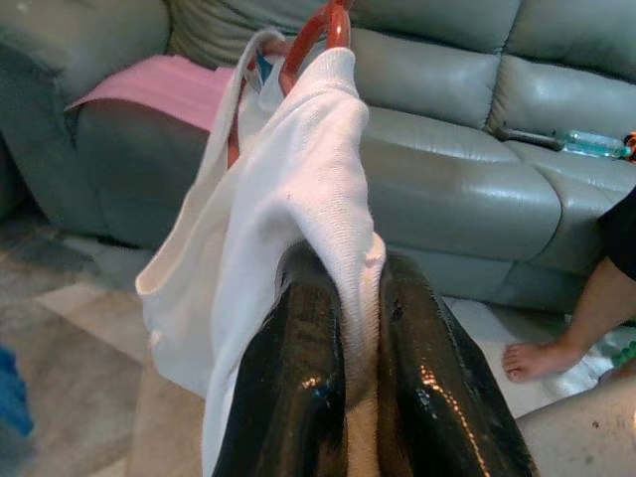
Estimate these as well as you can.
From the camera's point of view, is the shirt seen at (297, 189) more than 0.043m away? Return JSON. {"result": true}
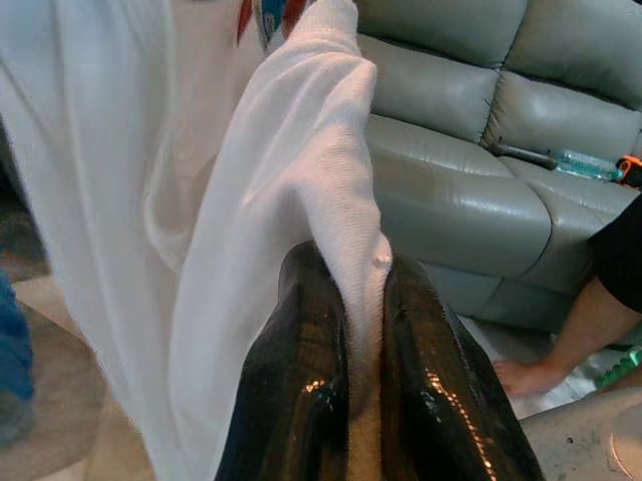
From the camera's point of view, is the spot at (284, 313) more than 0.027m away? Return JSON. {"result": true}
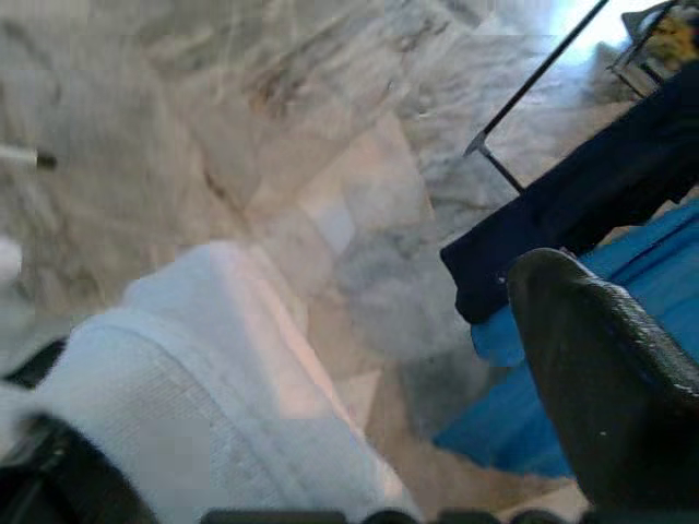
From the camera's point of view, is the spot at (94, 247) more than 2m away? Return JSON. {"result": false}
